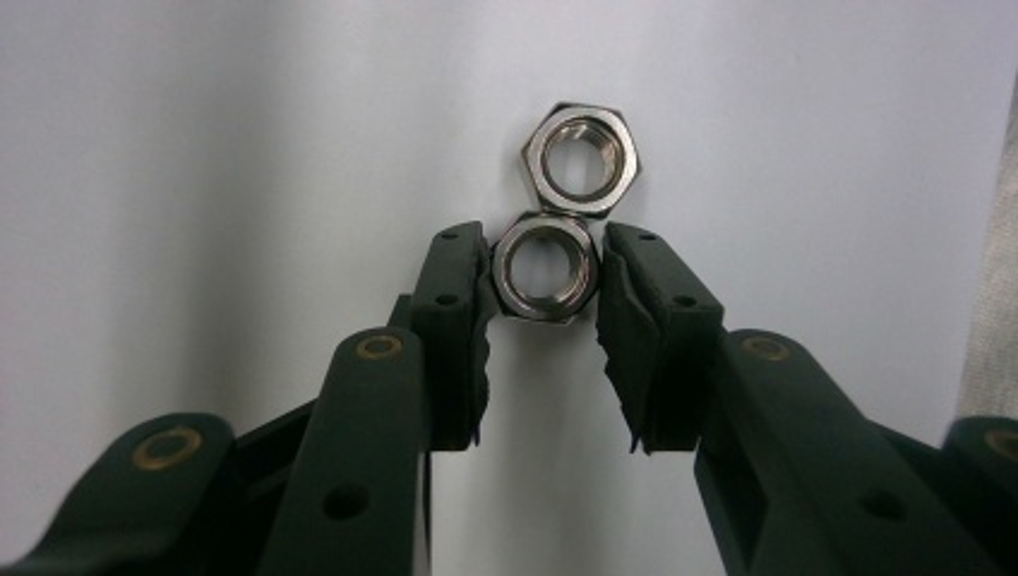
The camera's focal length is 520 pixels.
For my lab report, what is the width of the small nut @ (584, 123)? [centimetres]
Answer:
2.3
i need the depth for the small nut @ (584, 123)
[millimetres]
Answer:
103
